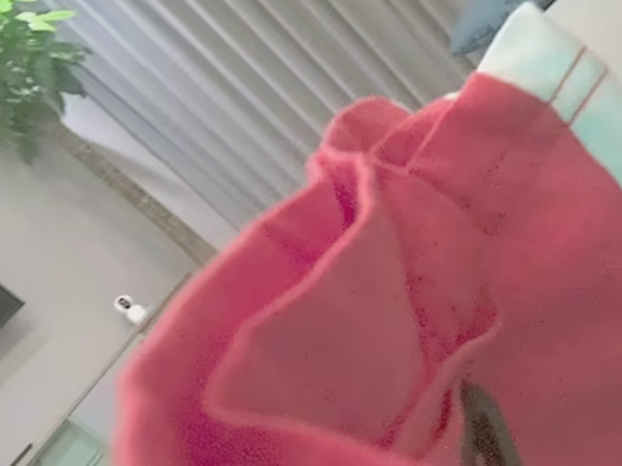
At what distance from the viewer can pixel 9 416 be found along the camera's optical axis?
109.14 inches

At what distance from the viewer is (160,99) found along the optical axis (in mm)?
4210

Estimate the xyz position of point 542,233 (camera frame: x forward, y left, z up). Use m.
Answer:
(0.113, -0.036, 0.000)

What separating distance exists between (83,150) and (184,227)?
1.836 feet

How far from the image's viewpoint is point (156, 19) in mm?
4029

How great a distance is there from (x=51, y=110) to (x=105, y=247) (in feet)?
2.092

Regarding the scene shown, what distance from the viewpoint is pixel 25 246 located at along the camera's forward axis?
131.02 inches

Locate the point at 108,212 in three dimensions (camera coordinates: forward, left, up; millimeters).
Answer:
(3774, 952, 82)

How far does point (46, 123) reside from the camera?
364.6cm

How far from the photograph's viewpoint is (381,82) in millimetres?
3736

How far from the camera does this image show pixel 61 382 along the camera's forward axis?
9.818ft

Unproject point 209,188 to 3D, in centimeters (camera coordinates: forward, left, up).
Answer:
(435.4, 55.2, 23.4)

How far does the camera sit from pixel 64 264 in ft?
11.158

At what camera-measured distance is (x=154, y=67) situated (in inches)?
163.22
